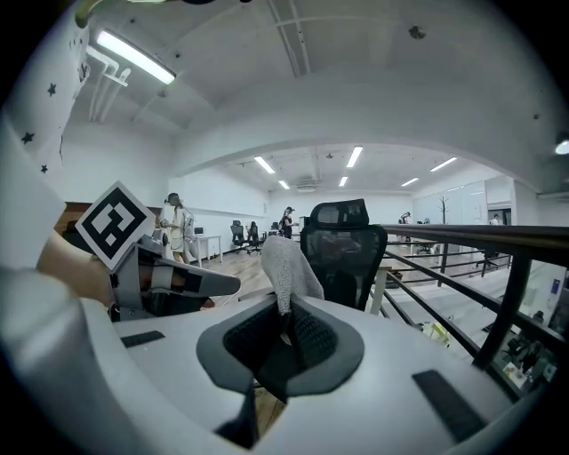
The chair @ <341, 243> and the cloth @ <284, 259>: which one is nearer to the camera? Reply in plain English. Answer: Looks like the cloth.
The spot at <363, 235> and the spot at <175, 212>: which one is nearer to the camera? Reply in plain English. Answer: Looks like the spot at <363, 235>.
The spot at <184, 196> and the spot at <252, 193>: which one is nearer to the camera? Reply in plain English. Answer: Looks like the spot at <184, 196>.
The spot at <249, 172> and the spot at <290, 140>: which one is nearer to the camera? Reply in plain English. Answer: Looks like the spot at <290, 140>.
